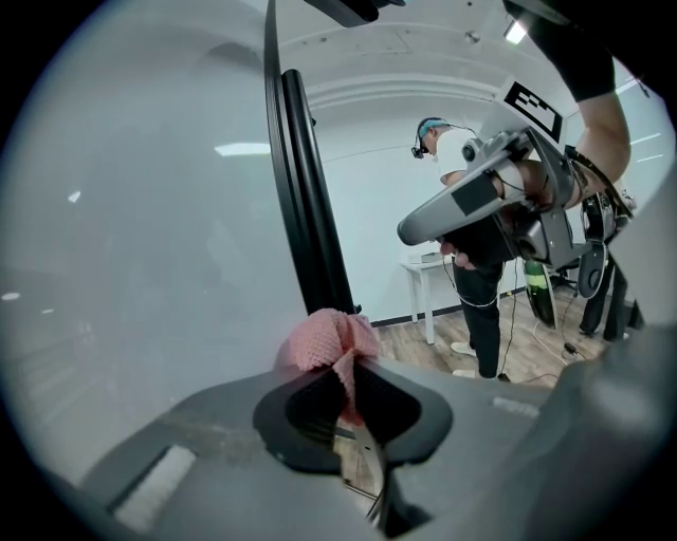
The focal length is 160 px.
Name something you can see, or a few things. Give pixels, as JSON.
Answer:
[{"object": "cloth", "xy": [329, 343]}]

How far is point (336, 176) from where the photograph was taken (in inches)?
71.08

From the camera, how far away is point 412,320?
193.3 cm

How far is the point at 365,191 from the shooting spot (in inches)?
69.92

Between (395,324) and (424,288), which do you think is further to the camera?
(395,324)

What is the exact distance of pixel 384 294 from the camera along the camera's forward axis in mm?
1976

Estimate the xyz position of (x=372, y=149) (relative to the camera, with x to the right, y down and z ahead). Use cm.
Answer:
(40.9, -152.1, 166.2)

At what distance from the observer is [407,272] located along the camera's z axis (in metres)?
1.852

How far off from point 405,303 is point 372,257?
735mm

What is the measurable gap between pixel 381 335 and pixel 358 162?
212.7 cm

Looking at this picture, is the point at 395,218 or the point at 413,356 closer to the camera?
the point at 413,356

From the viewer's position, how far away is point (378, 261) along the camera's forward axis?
1.909m

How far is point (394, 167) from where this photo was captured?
1.655 m

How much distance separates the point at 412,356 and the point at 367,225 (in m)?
1.487

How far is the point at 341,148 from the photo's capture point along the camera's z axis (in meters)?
1.730

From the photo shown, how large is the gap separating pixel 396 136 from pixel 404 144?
0.487ft

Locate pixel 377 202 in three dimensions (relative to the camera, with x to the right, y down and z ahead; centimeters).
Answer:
(44.3, -83.4, 177.4)
